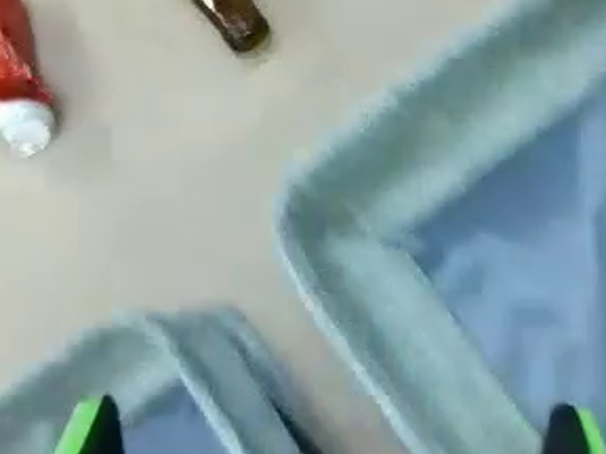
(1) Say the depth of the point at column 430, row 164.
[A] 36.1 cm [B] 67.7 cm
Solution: A
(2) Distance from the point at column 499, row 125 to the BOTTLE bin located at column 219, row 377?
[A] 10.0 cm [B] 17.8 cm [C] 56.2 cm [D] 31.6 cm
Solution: B
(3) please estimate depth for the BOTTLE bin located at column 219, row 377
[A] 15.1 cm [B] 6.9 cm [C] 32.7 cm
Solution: C
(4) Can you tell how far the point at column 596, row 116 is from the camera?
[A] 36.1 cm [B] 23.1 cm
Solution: A
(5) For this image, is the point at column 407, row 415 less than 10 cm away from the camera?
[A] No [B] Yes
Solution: A
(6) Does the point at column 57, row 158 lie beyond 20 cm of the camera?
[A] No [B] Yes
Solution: B
